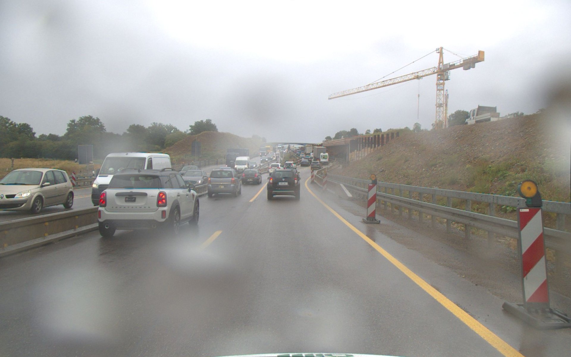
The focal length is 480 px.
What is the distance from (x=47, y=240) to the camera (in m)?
10.2

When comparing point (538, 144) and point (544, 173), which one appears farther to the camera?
point (538, 144)

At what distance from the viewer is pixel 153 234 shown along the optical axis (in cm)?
1051

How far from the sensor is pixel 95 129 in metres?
10.5

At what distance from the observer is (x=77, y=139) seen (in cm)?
1047

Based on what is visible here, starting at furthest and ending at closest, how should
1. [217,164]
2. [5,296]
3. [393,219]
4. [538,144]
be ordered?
1. [217,164]
2. [538,144]
3. [393,219]
4. [5,296]

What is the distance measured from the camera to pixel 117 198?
412 inches

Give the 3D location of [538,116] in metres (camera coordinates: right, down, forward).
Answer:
(14.68, -3.33, 28.43)

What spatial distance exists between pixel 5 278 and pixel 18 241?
0.82 meters

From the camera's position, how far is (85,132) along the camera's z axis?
1035 cm

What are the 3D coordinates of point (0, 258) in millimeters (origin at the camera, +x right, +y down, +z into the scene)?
(-5085, 1383, 8436)

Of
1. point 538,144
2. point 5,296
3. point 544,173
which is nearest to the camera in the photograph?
point 5,296

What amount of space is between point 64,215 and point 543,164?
18.2m

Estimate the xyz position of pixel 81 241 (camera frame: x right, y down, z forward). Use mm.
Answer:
(-4504, 1361, 10369)

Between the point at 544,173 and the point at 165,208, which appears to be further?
the point at 544,173

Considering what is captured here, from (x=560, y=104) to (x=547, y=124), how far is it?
4.22 meters

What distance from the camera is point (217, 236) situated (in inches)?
459

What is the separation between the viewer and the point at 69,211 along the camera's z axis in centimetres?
1036

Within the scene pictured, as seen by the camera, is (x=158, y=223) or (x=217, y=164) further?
(x=217, y=164)

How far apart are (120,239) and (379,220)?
821 centimetres

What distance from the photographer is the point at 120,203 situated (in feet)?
34.2

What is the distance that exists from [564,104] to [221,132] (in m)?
20.6

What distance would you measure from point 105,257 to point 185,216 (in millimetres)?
2608
